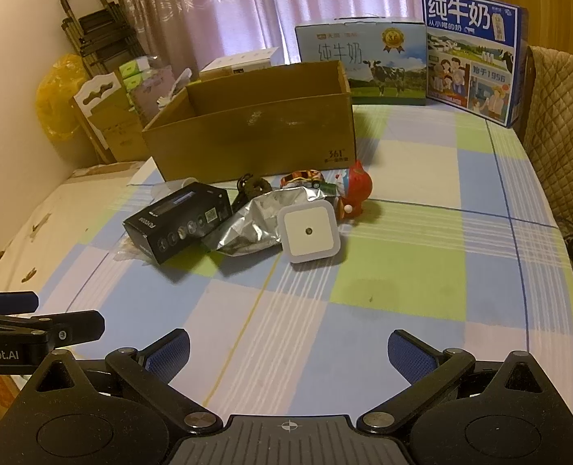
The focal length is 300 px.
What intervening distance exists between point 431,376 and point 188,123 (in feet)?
1.482

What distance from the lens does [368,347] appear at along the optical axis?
0.263m

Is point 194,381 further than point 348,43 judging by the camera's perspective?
No

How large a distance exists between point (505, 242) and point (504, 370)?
1.079ft

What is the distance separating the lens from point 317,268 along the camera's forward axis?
1.121 ft

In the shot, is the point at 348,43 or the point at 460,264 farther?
the point at 348,43

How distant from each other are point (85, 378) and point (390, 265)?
0.316 m

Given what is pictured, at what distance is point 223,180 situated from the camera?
0.506 metres

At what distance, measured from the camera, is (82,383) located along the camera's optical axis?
0.058 meters

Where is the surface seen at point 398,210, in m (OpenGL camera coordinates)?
(0.148, 0.031, -0.387)

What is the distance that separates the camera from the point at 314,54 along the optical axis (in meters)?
0.572

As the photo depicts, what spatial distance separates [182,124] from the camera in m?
0.426

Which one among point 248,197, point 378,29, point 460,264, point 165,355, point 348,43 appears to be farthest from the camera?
point 348,43

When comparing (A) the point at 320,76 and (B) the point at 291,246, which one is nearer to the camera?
(B) the point at 291,246

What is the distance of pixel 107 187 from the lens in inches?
48.09

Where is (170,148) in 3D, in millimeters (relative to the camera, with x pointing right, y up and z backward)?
(-189, 139, -461)

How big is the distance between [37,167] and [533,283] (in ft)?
6.629

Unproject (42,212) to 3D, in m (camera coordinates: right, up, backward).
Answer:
(-1.319, 0.142, -1.261)

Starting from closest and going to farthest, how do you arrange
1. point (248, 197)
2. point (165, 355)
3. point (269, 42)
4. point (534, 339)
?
point (165, 355) → point (534, 339) → point (248, 197) → point (269, 42)

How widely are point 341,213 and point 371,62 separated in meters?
0.399

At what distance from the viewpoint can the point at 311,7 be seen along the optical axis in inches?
48.25

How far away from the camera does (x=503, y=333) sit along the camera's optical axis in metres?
0.235

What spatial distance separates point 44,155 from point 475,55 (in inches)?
76.69
